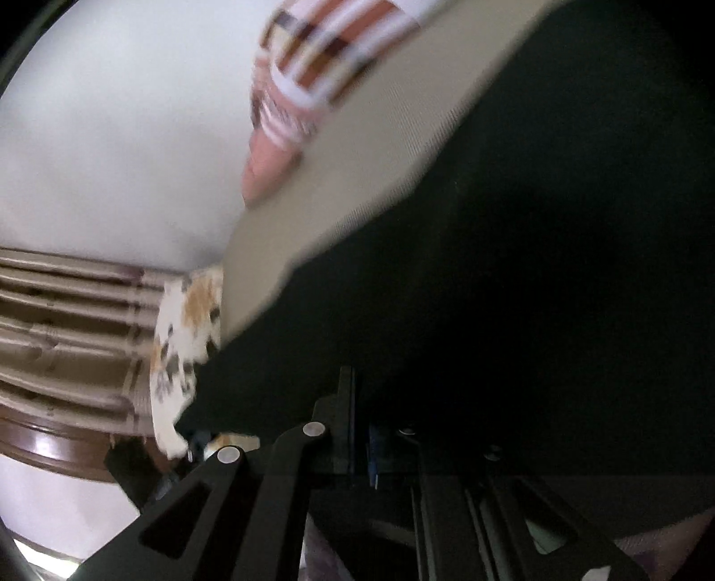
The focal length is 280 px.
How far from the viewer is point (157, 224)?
2.595 feet

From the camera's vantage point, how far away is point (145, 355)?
85.3 cm

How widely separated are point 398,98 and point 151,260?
1210mm

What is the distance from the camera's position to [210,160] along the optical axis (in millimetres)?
614

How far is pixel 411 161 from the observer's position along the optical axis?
260 millimetres

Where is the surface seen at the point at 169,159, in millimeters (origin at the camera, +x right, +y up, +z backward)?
(-524, 402, -560)

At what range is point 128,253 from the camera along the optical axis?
0.890 m

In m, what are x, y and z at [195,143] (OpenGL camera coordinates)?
(-0.425, 0.422, -0.545)

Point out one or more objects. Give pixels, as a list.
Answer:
- wooden headboard (67, 335)
- pants (536, 268)

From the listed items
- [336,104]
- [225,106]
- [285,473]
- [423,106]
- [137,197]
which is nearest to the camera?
[285,473]

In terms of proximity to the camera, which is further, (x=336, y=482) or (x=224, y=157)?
(x=224, y=157)

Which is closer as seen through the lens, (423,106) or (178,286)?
(423,106)

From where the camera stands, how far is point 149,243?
34.55 inches

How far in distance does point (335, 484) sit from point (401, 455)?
21 mm

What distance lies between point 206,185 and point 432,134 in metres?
0.734

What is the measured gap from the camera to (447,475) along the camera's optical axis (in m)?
0.058

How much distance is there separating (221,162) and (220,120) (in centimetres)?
14.5

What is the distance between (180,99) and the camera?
40.3 centimetres
